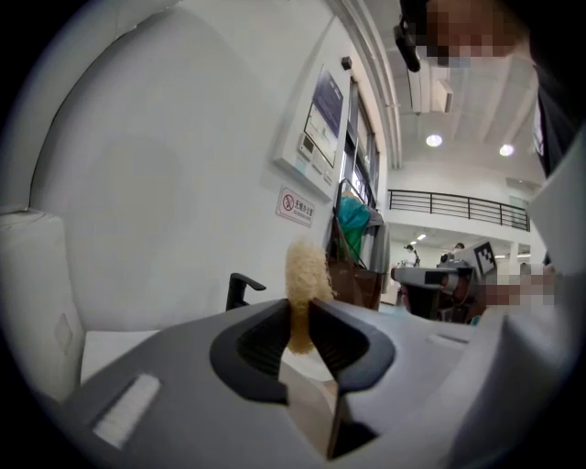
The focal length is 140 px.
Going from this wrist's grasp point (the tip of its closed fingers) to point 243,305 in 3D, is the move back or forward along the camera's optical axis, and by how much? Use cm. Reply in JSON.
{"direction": "forward", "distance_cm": 17.5}

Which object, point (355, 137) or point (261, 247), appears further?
point (355, 137)

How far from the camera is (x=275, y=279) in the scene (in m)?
0.546

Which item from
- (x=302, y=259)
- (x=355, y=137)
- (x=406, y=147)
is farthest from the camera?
(x=406, y=147)

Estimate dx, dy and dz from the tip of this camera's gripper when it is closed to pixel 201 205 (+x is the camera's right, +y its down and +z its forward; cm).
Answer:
(-23.7, -12.5, 19.3)

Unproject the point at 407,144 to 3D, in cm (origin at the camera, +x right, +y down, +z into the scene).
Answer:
(413.6, -329.0, 363.8)

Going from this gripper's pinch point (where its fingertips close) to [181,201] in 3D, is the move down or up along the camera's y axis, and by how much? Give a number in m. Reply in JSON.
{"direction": "up", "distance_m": 0.131}

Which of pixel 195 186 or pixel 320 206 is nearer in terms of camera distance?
pixel 195 186

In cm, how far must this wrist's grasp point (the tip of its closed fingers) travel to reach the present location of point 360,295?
59.0

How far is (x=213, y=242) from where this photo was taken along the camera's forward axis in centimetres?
34.1

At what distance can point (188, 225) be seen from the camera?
0.283 metres

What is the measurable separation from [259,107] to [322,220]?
1.938 feet

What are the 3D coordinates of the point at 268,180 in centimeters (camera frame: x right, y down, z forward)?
(-8.7, -18.6, 45.5)

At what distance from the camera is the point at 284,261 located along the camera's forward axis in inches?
22.79

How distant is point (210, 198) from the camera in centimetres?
31.6

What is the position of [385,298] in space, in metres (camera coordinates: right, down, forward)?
(2.108, 1.478, 2.704)

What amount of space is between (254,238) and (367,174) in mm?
2860

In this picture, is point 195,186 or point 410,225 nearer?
point 195,186

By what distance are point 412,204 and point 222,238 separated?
5840mm

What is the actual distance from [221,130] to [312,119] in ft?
1.422

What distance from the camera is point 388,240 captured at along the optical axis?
110.1 centimetres

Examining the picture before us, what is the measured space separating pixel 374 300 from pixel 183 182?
0.826m

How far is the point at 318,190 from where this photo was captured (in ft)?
2.115

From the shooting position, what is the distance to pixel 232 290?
297 millimetres

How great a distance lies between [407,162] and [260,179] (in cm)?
660.7

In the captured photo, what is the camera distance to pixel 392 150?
385.1 cm

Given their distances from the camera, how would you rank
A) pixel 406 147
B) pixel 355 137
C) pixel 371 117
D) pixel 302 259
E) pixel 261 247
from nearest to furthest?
pixel 302 259, pixel 261 247, pixel 355 137, pixel 371 117, pixel 406 147
